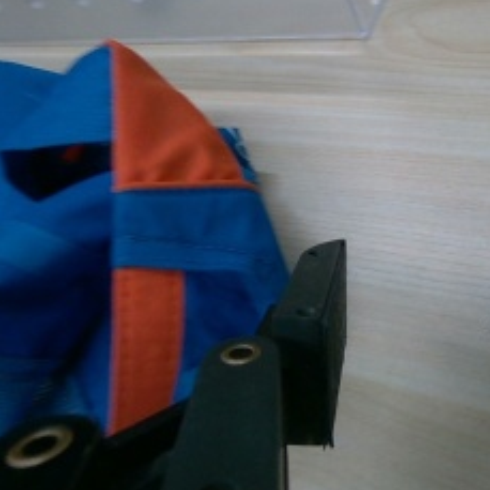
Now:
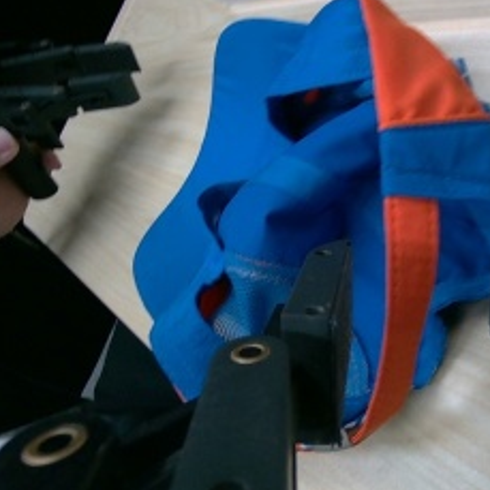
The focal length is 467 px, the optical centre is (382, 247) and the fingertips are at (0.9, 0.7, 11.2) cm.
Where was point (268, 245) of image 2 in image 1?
out of view
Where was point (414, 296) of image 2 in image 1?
[149, 386]
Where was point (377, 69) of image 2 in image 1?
[119, 126]
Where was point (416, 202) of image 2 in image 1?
[156, 274]
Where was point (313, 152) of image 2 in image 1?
[51, 218]
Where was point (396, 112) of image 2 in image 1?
[137, 174]
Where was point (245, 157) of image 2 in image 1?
out of view
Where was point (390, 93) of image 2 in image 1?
[132, 152]
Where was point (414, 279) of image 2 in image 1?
[150, 365]
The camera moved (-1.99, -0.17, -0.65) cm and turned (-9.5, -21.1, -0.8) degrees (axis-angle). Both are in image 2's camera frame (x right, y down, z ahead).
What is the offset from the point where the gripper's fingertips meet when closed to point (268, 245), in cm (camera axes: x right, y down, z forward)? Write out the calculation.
Match in image 1: out of view, so can't triangulate
Depth ≈ 17.2 cm
Right of the camera = (x - centre x) × depth / focal length = (268 - 382) × 17.2 / 467 = -4.2 cm
Down from the camera = (y - centre y) × depth / focal length = (245 - 247) × 17.2 / 467 = -0.1 cm
From the fingertips = (right, down, depth) - fingertips = (-4.2, -0.1, 17.2) - (0.9, 0.7, 11.2) = (-5.1, -0.8, 6.0) cm
Between the fingers? no
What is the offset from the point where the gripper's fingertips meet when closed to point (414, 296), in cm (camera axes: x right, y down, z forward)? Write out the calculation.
Match in image 1: (149, 386)
Lens distortion: small
Without the rotation = (149, 386) rotated by (9.5, 21.1, 0.8) degrees = (341, 293)
Shift in x = 341 - 414 = -73 px
Pixels from centre = 341 - 382 = -41 px
Depth = (focal length × move right - pixels from centre × move ahead) / shift = (467 × (-1.99) - (-41) × (-0.65)) / (-73) = (-929.33 - 26.65) / (-73) = -955.98 / (-73) = 13.1 cm
Right of the camera = (x - centre x) × depth / focal length = (414 - 382) × 13.1 / 467 = 0.9 cm
Down from the camera = (y - centre y) × depth / focal length = (296 - 247) × 13.1 / 467 = 1.4 cm
From the fingertips = (right, down, depth) - fingertips = (0.9, 1.4, 13.1) - (0.9, 0.7, 11.2) = (0.0, 0.7, 1.9) cm
Between the fingers? no
